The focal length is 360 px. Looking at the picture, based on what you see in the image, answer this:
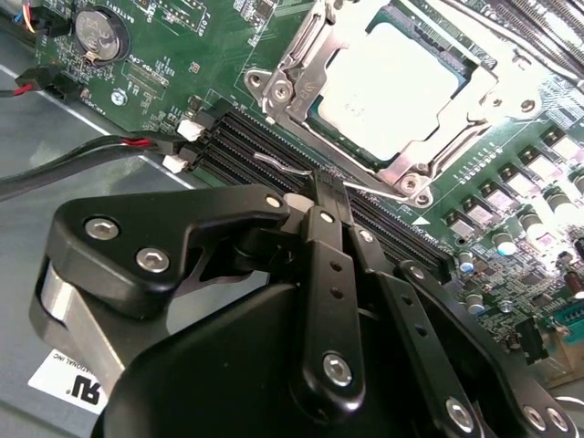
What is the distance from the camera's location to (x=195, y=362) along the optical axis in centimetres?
6.1

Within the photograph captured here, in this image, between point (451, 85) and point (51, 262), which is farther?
point (451, 85)

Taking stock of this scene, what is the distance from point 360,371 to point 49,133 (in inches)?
6.63

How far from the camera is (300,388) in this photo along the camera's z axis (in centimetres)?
6.1

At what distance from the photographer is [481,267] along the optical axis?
183mm

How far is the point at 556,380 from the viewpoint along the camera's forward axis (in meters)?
0.185

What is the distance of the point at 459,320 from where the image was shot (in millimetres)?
102

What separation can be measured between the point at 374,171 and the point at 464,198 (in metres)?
0.044

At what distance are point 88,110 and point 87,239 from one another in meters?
0.139

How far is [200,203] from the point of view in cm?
9.7

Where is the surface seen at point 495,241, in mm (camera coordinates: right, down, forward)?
(97, 12, 171)

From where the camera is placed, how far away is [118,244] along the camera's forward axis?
72 mm

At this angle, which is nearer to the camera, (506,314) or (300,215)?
(300,215)

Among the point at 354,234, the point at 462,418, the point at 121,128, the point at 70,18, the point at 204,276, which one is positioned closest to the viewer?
the point at 462,418

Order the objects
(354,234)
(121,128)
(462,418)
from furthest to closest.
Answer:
(121,128)
(354,234)
(462,418)

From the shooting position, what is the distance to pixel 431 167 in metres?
0.155

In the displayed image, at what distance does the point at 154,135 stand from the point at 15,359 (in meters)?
0.100

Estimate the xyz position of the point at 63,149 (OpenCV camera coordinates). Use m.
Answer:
(-0.102, -0.030, 0.160)

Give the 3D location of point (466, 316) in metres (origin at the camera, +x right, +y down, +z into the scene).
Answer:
(0.053, 0.030, 0.107)

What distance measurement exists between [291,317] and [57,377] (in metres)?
0.078

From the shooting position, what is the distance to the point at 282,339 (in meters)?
0.073

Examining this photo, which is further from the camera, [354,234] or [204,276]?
[354,234]

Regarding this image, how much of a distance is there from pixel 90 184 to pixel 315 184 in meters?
0.098
